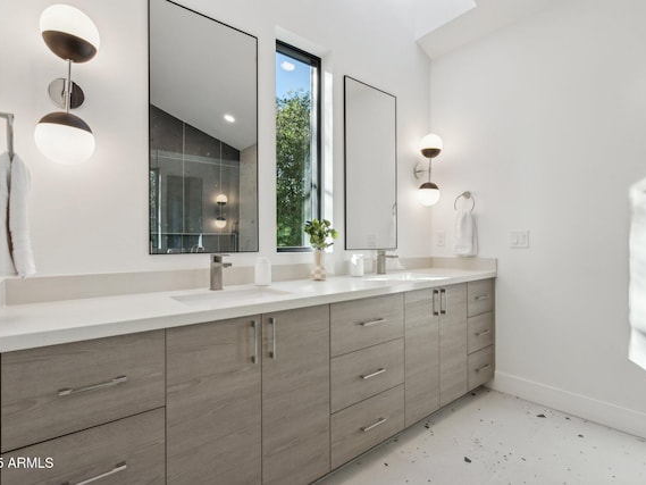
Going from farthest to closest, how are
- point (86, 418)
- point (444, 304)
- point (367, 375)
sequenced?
point (444, 304)
point (367, 375)
point (86, 418)

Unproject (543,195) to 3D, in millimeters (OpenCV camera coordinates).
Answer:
(1451, -306, 2223)

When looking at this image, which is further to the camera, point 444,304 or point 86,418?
point 444,304

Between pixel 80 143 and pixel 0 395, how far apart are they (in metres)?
0.81

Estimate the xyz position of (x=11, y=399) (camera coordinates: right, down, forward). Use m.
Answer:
(-0.75, 0.38, 0.86)

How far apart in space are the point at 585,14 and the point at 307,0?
1699 mm

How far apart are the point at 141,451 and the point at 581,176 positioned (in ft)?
8.40

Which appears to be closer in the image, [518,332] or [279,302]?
[279,302]

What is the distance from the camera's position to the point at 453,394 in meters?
2.13

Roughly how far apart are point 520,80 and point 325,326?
2189mm

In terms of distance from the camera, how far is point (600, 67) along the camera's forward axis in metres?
1.99

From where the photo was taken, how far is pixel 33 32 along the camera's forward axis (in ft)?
4.30

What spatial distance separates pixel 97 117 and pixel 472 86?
246 cm

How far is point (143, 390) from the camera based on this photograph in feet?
3.37

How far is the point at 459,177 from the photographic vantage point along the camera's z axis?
2.67 metres

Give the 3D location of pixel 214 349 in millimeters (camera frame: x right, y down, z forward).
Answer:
(-360, 354, 1161)

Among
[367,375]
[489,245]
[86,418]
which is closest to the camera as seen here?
[86,418]

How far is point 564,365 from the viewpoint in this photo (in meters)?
2.14

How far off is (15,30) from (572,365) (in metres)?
3.18

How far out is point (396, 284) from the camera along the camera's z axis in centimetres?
176

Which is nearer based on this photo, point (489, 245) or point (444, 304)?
point (444, 304)

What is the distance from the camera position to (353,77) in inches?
92.6

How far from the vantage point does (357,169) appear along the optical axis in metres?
2.38
